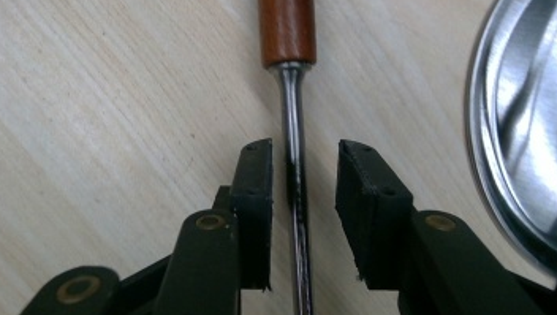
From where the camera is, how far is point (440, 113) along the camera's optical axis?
0.126m

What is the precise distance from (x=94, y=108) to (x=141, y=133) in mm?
18

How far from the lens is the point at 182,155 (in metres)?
0.118

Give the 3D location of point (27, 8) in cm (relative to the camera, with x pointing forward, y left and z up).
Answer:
(11.0, 8.2, 4.9)

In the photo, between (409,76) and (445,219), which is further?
(409,76)

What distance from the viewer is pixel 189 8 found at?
0.114 meters

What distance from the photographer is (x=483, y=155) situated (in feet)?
0.418

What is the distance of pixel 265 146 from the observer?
92 mm

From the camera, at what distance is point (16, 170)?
113mm

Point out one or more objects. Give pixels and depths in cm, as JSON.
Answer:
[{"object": "steel cup", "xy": [551, 108], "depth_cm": 12.6}]

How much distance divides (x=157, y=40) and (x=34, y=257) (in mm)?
85

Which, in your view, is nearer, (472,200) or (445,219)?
(445,219)

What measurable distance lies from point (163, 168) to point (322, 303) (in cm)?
7.5

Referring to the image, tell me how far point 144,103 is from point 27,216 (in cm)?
5.4

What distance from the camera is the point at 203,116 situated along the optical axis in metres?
0.118

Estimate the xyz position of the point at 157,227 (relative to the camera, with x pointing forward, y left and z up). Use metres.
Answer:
(0.120, 0.042, -0.024)

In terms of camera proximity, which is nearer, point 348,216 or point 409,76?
point 348,216

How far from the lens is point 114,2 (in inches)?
4.41
